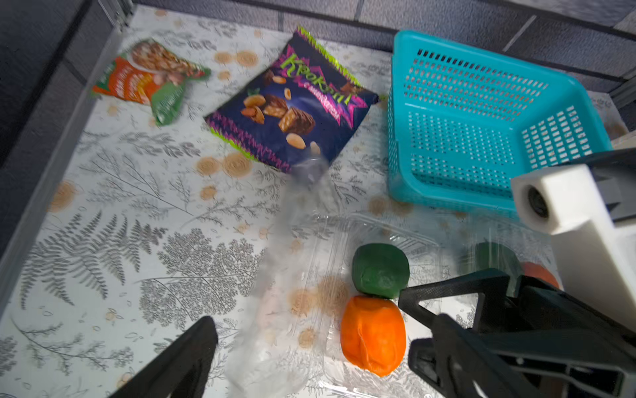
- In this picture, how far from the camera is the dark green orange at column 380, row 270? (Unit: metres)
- About 0.252 metres.
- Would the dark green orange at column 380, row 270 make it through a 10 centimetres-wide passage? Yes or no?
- yes
